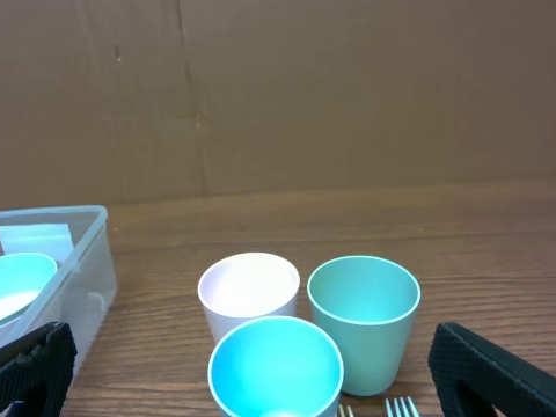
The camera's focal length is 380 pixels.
camera depth of the point at (441, 121): 589 millimeters
camera depth of the point at (470, 334): 87 millimeters
camera depth of the point at (405, 371): 306 millimeters
camera depth of the point at (380, 326): 239 millimeters
